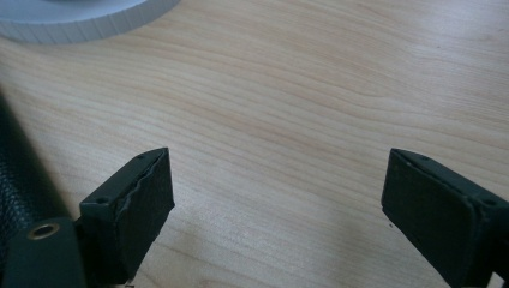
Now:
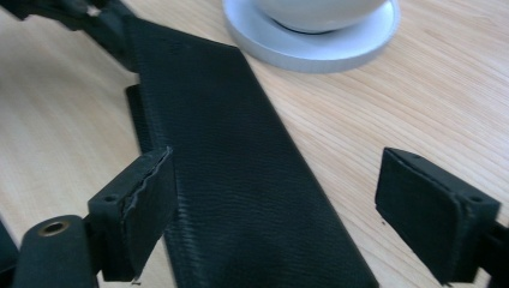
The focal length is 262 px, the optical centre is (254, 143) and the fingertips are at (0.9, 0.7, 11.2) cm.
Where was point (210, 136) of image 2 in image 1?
out of view
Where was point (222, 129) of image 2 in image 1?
out of view
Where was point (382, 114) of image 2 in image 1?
[176, 67]
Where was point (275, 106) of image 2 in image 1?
[26, 90]
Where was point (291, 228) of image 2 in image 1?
out of view
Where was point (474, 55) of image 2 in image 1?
out of view
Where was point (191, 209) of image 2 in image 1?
out of view
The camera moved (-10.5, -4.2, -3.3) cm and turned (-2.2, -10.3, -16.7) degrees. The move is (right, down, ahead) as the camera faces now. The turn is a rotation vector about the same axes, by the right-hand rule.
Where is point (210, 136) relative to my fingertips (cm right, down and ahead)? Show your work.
Same point in image 1: out of view, so can't triangulate
Estimated depth: about 14.8 cm
Right of the camera = (x - centre x) * depth / focal length = (210 - 254) * 14.8 / 262 = -2.5 cm
Down from the camera = (y - centre y) * depth / focal length = (136 - 143) * 14.8 / 262 = -0.4 cm
Offset = (right, down, depth) - fingertips = (-2.5, -0.4, 14.8) - (0.9, 0.7, 11.2) = (-3.4, -1.1, 3.6) cm
Between the fingers? no
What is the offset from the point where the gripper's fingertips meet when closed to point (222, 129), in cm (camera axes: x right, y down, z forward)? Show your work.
Same point in image 1: out of view, so can't triangulate
Estimated depth: about 15.4 cm
Right of the camera = (x - centre x) * depth / focal length = (222 - 254) * 15.4 / 262 = -1.9 cm
Down from the camera = (y - centre y) * depth / focal length = (129 - 143) * 15.4 / 262 = -0.8 cm
Offset = (right, down, depth) - fingertips = (-1.9, -0.8, 15.4) - (0.9, 0.7, 11.2) = (-2.8, -1.5, 4.2) cm
Between the fingers? no
